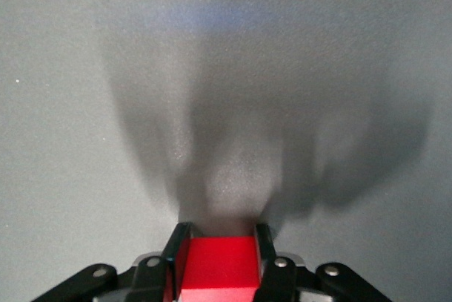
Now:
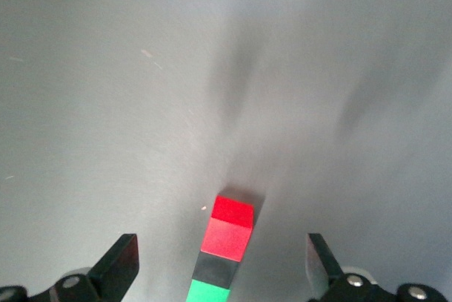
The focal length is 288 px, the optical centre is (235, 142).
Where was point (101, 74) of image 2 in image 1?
out of view
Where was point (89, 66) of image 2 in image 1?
out of view
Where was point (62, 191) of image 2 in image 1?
out of view
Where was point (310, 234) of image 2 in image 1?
on the gripper
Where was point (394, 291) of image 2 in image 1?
on the gripper
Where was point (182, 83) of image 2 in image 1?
[67, 91]
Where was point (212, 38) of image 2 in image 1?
out of view
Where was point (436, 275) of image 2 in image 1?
out of view
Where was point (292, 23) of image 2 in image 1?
out of view
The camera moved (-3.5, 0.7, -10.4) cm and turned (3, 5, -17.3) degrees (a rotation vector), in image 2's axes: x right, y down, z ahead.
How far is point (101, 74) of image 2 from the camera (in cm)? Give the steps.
In image 1: out of view, so can't triangulate
Estimated depth ≈ 22.7 cm
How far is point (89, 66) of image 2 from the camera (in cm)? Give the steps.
In image 1: out of view, so can't triangulate
Estimated depth ≈ 22.6 cm
